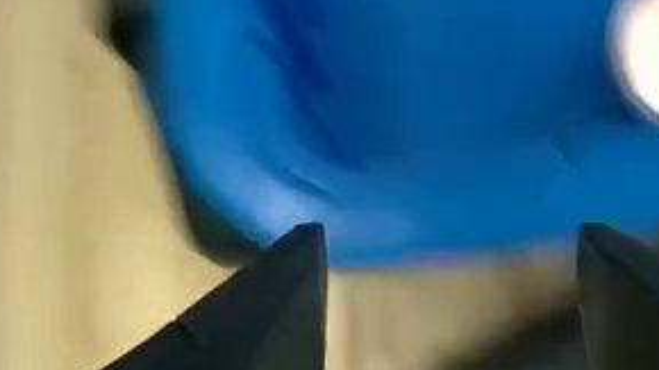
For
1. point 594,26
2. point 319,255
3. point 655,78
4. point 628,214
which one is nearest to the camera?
point 319,255

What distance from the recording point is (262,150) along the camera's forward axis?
0.591ft

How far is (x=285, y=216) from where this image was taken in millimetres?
178

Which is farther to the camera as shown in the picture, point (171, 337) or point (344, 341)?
point (344, 341)

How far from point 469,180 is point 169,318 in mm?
238

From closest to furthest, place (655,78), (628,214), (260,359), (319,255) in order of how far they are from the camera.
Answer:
1. (260,359)
2. (319,255)
3. (628,214)
4. (655,78)

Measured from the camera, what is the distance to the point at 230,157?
0.18 metres

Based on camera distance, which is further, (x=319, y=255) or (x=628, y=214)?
(x=628, y=214)

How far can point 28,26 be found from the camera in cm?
41.1

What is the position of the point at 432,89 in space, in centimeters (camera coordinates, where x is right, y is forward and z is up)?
(5.2, 36.3, 4.8)

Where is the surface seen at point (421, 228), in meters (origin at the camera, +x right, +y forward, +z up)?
(0.022, 0.175, -0.010)

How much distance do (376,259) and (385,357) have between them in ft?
0.65

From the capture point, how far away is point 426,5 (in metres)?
0.38

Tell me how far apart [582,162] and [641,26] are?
0.17 m

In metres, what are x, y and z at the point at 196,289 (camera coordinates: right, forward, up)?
(-0.064, 0.374, -0.050)

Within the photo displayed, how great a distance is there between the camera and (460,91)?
1.183ft

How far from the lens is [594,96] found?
35.0cm

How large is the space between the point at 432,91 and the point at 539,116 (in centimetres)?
5.4

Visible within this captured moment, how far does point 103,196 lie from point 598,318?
1.080 ft

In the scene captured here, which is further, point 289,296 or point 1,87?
point 1,87

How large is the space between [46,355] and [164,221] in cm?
8.4

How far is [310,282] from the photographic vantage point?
89 millimetres

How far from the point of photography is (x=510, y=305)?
35.5cm
